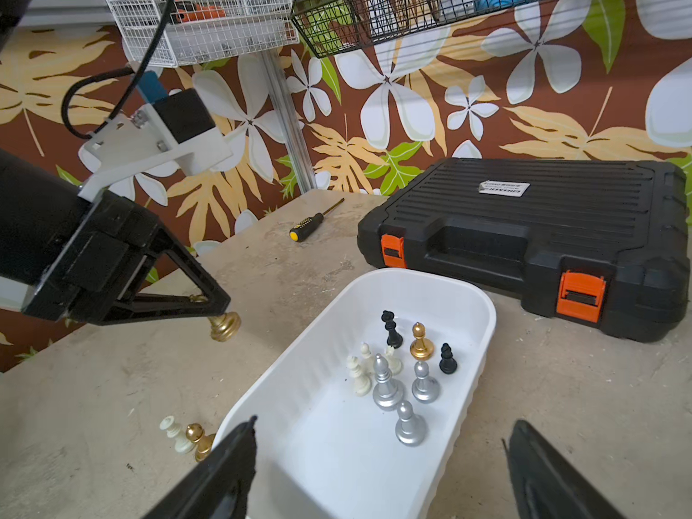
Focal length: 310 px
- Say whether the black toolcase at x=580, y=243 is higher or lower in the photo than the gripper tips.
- The black toolcase at x=580, y=243 is higher in the photo.
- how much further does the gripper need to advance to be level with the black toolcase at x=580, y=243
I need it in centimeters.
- 22.2cm forward.
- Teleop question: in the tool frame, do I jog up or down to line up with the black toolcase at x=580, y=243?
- You'd move down.
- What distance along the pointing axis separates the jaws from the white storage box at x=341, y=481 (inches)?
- I'd say 3.4in.
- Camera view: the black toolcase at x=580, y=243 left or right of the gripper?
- Right!
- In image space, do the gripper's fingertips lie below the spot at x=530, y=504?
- No.
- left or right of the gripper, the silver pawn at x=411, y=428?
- Right, as far as I can tell.
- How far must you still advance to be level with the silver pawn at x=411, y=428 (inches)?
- 4.6in forward.
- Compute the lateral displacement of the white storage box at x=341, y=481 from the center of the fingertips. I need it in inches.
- About 1.3in left, I think.
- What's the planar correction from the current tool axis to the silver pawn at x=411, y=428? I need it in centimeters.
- Move 2.5cm right and 15.1cm down.
